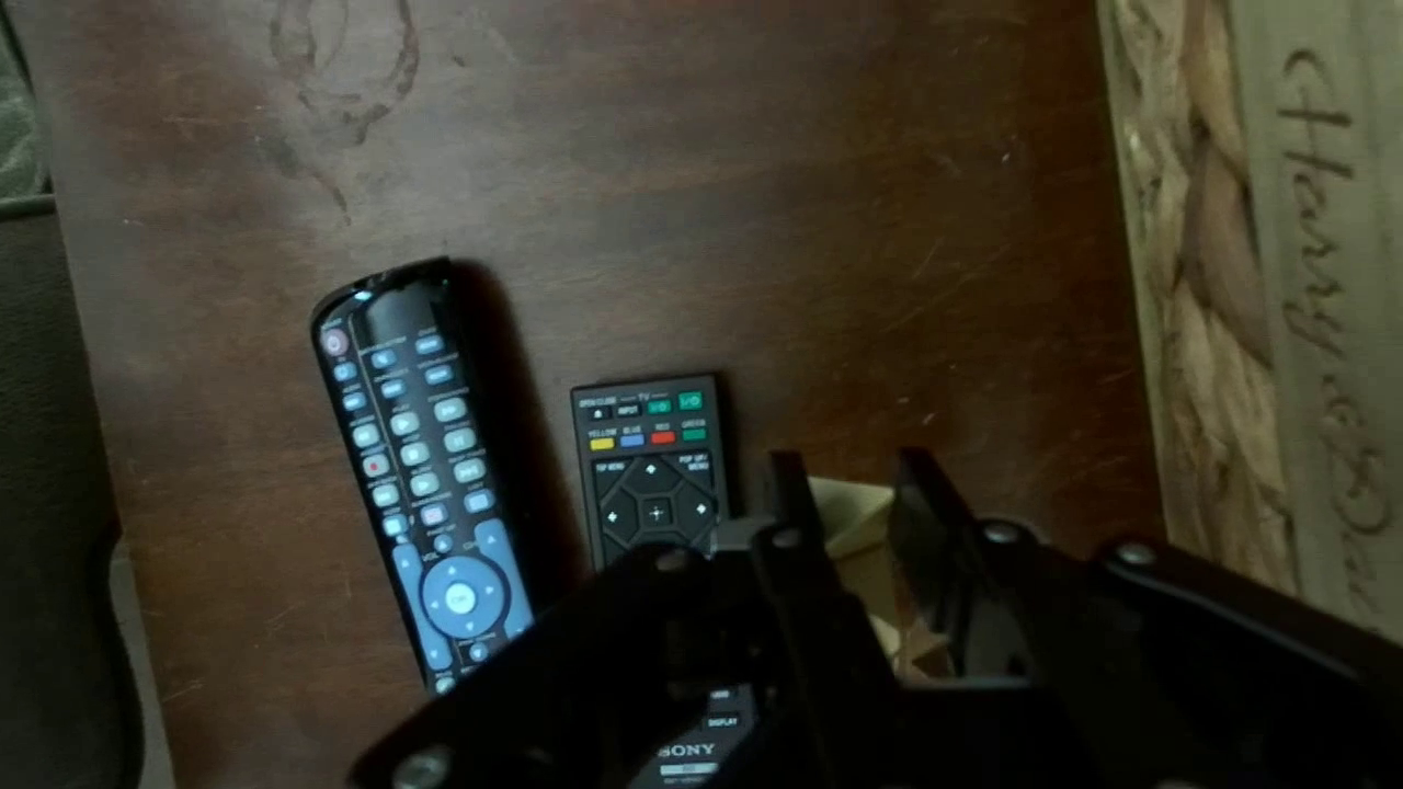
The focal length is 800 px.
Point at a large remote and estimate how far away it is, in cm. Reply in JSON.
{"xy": [407, 381], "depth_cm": 23.8}
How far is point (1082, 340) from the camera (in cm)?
23.9
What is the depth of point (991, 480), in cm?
24.7
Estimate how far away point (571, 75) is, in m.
0.25
